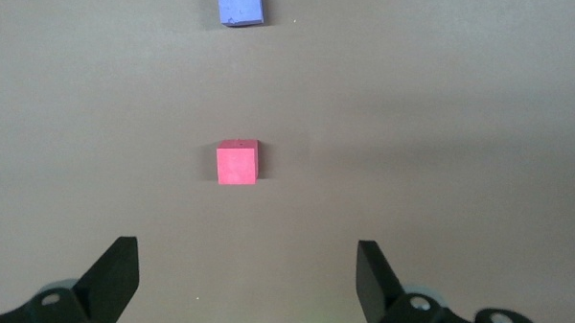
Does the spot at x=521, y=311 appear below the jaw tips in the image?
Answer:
Yes
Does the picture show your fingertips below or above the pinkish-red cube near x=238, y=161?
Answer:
Below
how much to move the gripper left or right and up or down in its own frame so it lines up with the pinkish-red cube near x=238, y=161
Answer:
Left 4.2 cm / down 3.7 cm
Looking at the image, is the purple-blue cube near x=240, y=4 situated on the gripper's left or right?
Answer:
Left
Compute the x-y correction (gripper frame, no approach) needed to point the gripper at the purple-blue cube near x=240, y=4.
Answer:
Left 3.6 cm / up 19.8 cm
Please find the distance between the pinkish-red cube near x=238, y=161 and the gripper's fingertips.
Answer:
~41.7 cm
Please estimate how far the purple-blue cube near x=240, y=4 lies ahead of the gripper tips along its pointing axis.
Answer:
~39.4 cm
